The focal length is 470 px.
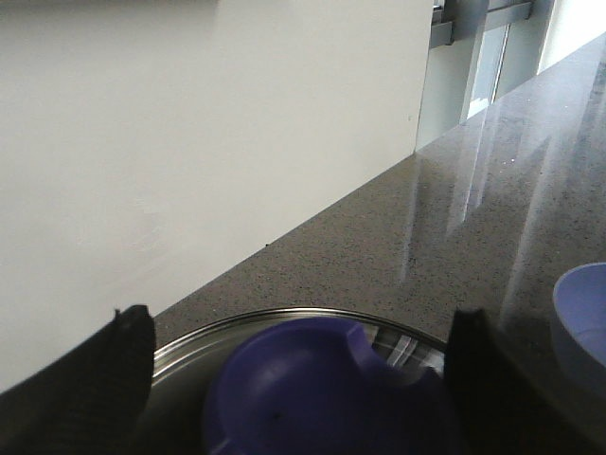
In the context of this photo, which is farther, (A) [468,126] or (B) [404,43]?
(A) [468,126]

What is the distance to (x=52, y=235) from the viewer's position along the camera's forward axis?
31.9 centimetres

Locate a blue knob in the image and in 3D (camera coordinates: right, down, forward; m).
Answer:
(312, 389), at (0.003, 0.060, 0.155)

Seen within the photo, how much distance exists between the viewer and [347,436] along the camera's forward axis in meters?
0.139

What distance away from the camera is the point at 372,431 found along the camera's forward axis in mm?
137

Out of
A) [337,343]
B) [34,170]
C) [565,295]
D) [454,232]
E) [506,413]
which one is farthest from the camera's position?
[454,232]

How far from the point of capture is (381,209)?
594 mm

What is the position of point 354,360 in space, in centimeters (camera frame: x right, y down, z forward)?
(1.7, 4.9, 15.2)

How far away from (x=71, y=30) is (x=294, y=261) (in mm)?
295

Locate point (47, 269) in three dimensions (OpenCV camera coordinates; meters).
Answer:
(-0.176, 0.042, 0.325)

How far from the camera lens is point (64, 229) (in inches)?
12.80

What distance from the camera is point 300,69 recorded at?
1.535ft

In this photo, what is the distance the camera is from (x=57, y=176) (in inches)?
12.14

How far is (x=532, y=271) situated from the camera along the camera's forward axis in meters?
0.486

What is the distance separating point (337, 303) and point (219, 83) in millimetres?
224

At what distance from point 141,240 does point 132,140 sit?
0.277 feet

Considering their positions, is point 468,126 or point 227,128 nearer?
point 227,128

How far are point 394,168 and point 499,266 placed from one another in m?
0.250
